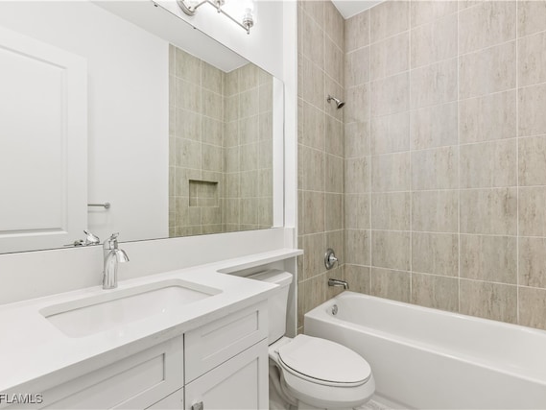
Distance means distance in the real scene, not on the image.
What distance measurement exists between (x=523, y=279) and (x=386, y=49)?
6.11 ft

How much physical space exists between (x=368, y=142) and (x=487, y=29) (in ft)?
3.26

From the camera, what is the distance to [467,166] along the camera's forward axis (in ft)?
5.92

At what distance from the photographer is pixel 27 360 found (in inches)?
19.7

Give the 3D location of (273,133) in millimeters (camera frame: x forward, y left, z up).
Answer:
(1798, -10, 458)

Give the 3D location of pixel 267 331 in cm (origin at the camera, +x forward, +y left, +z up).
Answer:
(93, 2, -42)

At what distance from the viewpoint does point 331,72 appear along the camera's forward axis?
2.18 metres

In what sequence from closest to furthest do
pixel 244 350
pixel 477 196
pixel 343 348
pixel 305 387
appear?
pixel 244 350 → pixel 305 387 → pixel 343 348 → pixel 477 196

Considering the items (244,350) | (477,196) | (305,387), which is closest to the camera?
(244,350)

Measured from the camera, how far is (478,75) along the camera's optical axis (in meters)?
1.77

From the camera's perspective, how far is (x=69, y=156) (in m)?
0.95

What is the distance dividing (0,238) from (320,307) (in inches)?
66.8

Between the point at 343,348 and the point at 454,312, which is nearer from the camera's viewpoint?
the point at 343,348

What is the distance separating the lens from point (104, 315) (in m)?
0.88

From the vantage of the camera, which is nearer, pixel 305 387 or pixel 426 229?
pixel 305 387

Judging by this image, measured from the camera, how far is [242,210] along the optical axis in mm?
1598

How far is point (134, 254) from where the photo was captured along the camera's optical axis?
42.4 inches

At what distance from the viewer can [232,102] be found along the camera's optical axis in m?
1.54

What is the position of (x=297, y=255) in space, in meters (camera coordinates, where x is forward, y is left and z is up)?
(1.77, -0.16, -0.32)

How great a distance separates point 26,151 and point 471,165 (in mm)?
2248

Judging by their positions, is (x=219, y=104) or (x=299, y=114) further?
(x=299, y=114)

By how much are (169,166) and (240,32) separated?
90 centimetres

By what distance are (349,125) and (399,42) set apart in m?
0.69
